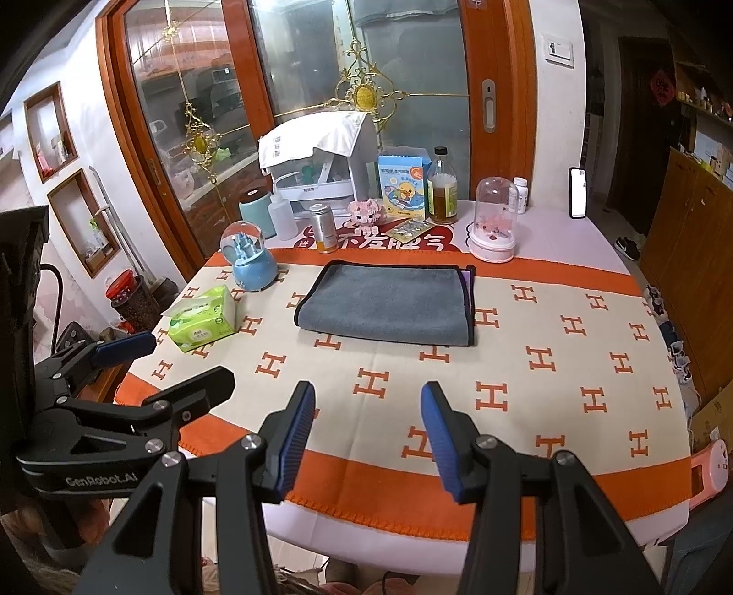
| the grey towel near (401, 304) compared to the metal can near (321, 215), nearer | The grey towel. |
| the pink toy near (365, 211) - width | 8 centimetres. |
| the phone near (578, 193) depth value | 61 centimetres. |
| est. length of the grey towel near (401, 304) | 31 centimetres. |
| range to the pink toy near (365, 211) | 65 centimetres. |
